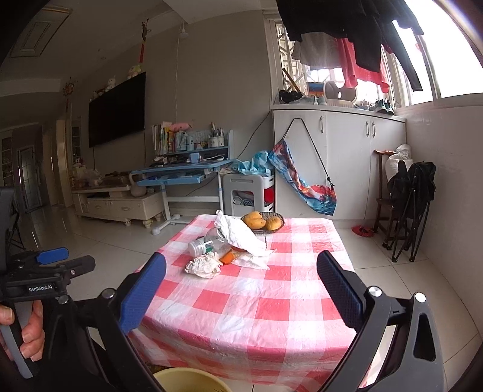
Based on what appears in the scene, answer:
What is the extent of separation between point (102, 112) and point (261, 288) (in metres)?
2.745

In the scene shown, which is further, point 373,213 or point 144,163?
point 144,163

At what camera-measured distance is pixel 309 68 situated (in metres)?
1.152

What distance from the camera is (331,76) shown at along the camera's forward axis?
4.558 feet

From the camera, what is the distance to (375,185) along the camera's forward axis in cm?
122.8

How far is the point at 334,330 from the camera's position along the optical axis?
0.205m

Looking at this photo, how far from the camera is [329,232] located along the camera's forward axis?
0.518m

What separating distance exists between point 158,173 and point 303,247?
1.297 meters

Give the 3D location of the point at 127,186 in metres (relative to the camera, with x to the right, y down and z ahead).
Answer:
(-1.117, -0.153, 1.583)

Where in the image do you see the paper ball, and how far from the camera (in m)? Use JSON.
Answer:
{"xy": [203, 266], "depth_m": 0.368}

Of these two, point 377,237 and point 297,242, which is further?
point 377,237

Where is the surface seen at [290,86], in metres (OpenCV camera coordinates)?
(0.489, -1.166, 1.560)

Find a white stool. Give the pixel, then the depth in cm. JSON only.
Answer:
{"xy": [247, 192], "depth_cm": 143.6}

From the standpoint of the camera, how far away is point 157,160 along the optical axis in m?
1.548

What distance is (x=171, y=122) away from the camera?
5.472 feet

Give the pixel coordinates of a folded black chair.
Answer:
(410, 208)

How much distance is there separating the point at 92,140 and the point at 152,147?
1227 millimetres

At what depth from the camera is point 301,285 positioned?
329 millimetres

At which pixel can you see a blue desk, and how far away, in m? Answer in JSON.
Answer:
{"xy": [181, 172], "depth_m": 1.325}

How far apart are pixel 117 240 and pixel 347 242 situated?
1942mm

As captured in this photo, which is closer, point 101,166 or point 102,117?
point 102,117
